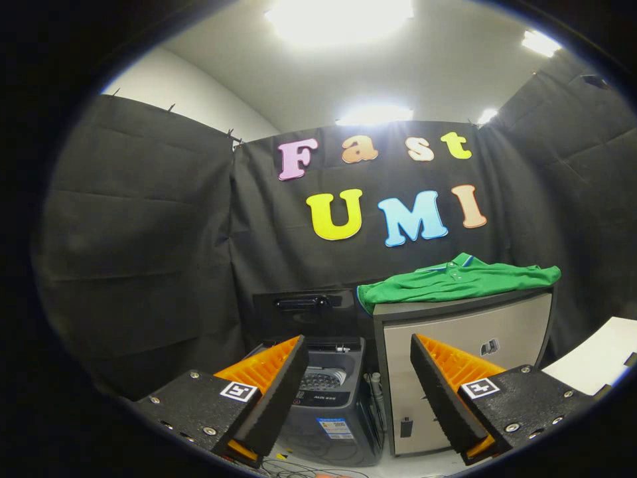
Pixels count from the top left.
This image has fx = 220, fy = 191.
[request] Would the grey cabinet seen at (507,329) be more than 10 cm from the camera in this shot?
[reply] Yes
[request] Is the small dark top-loading washing machine seen at (334,405) in excess of 89 cm from the lens?
[reply] No
[request] which of pixel (486,334) and pixel (517,196) does the camera see from farther away
[reply] pixel (517,196)
[request] When you look at this photo, can you tell me which of the two, pixel (314,249) or pixel (501,340), is positioned farther away from the camera that took it?
[reply] pixel (314,249)
[request] Please report the distance between the lens and pixel (378,275). (Unit: centimetres) Round it. Leave out the unit.
[reply] 111
[request] Depth reading at pixel (516,215), in centimetres? Round it. Leave out the unit.
[reply] 84
[request] From where this photo was taken, how far away is pixel (222,302), in centimetres? Round it. Leave out the unit.
[reply] 102
[request] How far is pixel (501,340) away from the grey cabinet seen at (507,329), in centimetres? Round it. Leave out the unit.
[reply] 3
